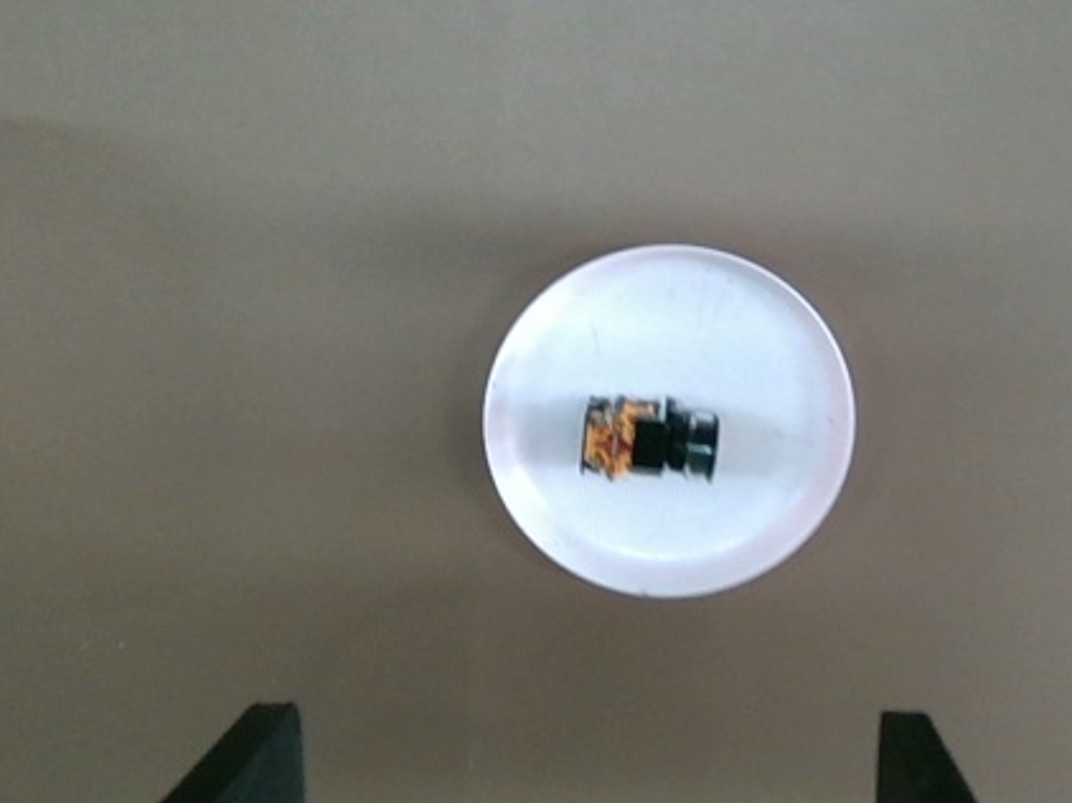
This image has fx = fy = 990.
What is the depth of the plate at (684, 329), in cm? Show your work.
True size ~ 18.6 cm
Edge pixels: (483, 421), (852, 421)
Size in the image = 852 - 483 = 369 px
Distance from the camera = focal length * true size / size in the image = 990 * 18.6 / 369 = 49.9 cm
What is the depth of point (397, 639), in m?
0.540
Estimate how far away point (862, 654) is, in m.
0.551
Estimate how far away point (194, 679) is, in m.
0.543
